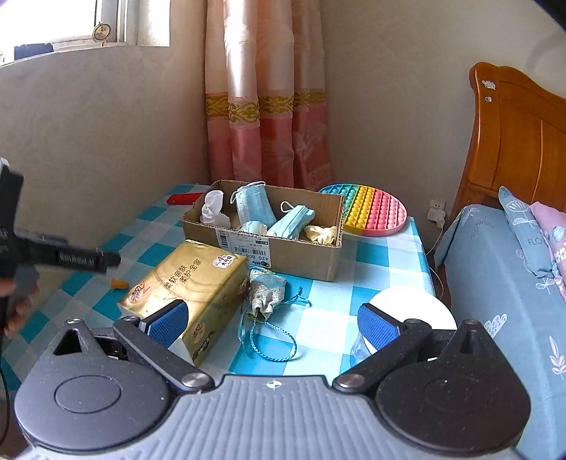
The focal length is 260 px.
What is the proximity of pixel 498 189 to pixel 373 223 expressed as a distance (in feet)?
2.641

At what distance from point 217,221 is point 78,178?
0.260m

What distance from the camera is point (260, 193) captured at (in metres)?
0.416

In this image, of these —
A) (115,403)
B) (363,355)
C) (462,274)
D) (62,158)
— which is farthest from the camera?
(462,274)

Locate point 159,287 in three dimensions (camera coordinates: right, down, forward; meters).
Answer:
(-0.125, 0.047, 0.263)

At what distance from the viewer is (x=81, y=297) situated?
31.8cm

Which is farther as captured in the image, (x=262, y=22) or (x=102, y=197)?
(x=262, y=22)

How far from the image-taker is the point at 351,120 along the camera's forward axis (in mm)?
1024

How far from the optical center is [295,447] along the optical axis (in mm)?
35

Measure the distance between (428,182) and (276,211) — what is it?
95.7 cm

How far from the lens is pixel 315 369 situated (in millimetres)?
253

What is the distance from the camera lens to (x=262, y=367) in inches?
10.03

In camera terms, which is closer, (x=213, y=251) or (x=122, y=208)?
(x=213, y=251)

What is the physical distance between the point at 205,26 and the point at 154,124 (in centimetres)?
34.8

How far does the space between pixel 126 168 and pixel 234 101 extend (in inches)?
11.19

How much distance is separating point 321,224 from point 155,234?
30.3cm

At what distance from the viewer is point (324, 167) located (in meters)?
1.104

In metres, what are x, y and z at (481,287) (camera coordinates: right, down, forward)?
(0.642, 0.136, 0.627)

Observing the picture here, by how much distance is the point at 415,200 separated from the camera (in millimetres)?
1130

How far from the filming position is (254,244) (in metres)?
0.352

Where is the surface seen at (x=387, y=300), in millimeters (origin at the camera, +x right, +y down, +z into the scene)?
(112, 56, 241)

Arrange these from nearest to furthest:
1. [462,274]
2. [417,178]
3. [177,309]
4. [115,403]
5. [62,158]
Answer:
1. [115,403]
2. [177,309]
3. [62,158]
4. [462,274]
5. [417,178]

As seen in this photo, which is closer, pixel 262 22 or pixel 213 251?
pixel 213 251
